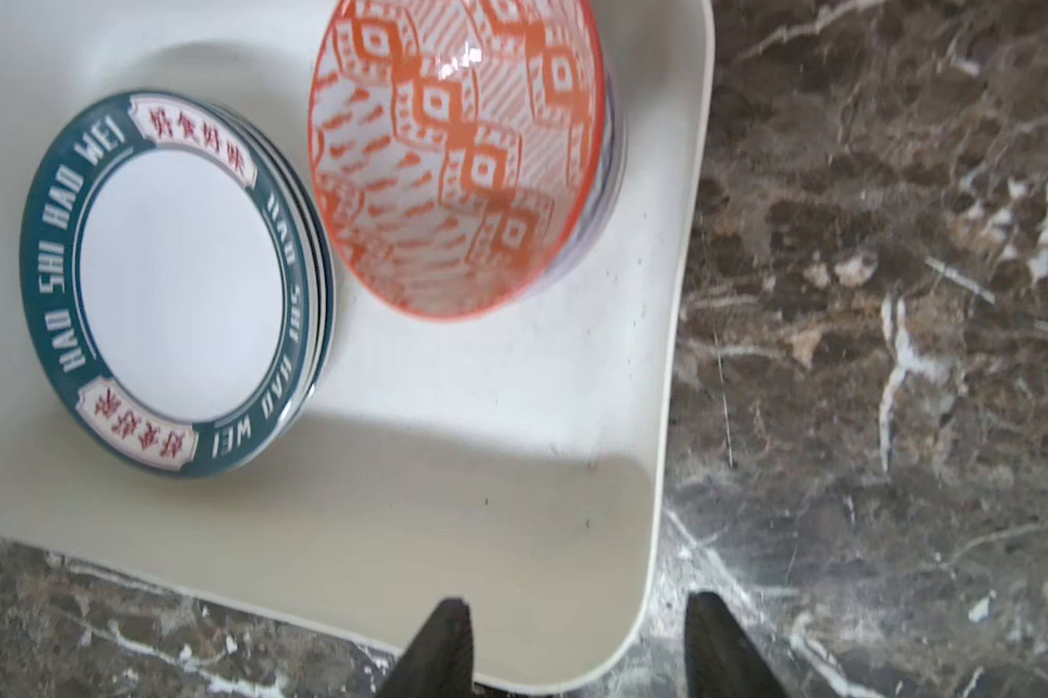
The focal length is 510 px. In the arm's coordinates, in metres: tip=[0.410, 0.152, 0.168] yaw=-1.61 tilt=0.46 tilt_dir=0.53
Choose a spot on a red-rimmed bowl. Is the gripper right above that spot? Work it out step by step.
Red-rimmed bowl: pixel (460, 65)
Where the gripper would land: (657, 416)
Gap right in the image ≈ -0.073 m
Gap up in the image ≈ 0.137 m
Image right, in the arm's axes = (cos(yaw), sin(yaw)) = (cos(-1.61), sin(-1.61)) = (-0.039, -0.999)
Image up, in the arm's axes = (-sin(yaw), cos(yaw)) = (0.999, -0.039)
Move = gap right · image right + gap up · image up = -0.073 · (-0.039, -0.999) + 0.137 · (0.999, -0.039) = (0.140, 0.068) m
New position = tip + move = (0.410, 0.152) + (0.140, 0.068) = (0.550, 0.220) m
Distance to move = √(0.140² + 0.068²) = 0.156 m
Lined up (within 0.02 m)? 0.156 ≥ 0.02, so no
